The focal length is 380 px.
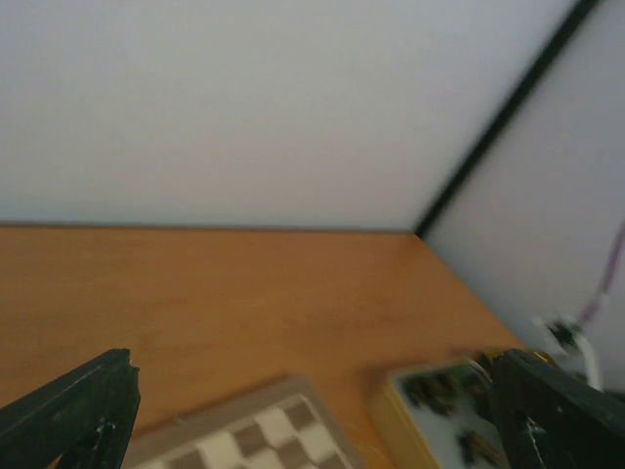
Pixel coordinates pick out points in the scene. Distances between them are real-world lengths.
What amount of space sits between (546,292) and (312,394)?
1.972ft

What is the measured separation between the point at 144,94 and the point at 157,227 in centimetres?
21.3

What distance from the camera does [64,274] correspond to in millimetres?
439

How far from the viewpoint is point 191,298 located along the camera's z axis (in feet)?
1.609

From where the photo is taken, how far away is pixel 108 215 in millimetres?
541

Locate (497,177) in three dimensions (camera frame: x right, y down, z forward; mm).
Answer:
(425, -131, 858)

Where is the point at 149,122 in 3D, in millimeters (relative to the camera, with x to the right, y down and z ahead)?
(-203, -144, 483)

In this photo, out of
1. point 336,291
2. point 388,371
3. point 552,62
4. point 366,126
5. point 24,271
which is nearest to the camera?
point 24,271

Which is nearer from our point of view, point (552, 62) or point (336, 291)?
point (336, 291)

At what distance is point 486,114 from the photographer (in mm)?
826

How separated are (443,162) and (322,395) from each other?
2.024 feet

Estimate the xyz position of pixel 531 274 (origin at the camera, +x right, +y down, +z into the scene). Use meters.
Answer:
(0.470, 0.081, 0.801)

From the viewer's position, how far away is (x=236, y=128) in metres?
0.550

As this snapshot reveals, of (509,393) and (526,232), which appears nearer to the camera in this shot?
(509,393)

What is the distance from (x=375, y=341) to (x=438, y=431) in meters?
0.144

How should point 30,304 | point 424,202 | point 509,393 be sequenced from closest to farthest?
point 509,393, point 30,304, point 424,202

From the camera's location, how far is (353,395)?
1.562 feet

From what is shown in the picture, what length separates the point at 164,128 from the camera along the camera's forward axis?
49.8cm

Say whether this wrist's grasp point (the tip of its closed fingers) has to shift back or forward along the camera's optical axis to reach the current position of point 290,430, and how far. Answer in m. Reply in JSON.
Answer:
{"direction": "forward", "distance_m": 0.282}

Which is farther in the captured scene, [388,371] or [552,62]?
[552,62]

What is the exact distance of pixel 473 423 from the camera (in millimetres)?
522

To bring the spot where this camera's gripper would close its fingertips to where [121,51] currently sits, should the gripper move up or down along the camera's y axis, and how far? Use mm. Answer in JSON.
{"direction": "up", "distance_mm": 237}

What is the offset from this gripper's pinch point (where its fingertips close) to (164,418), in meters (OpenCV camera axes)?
(-0.139, 0.138, 0.264)

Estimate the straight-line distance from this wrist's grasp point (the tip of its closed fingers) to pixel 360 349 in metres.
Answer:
0.477

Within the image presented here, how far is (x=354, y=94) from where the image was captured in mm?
613

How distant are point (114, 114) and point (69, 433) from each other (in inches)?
18.38

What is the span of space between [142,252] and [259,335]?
19.7 centimetres
